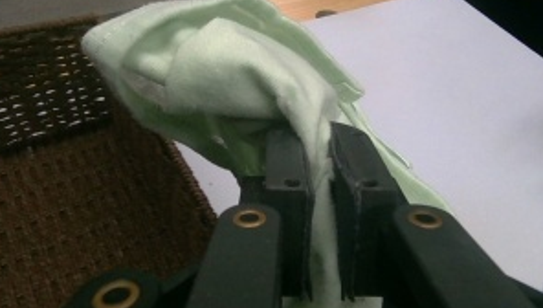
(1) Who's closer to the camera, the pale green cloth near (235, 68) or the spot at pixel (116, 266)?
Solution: pale green cloth near (235, 68)
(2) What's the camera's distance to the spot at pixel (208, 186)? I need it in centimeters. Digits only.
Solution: 36.6
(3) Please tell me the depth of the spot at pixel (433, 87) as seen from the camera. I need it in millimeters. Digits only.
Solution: 512
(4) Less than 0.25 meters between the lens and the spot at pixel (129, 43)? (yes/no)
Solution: yes
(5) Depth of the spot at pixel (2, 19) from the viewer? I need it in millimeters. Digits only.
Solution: 1328
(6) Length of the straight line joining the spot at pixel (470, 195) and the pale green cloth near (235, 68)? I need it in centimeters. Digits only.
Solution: 38.3
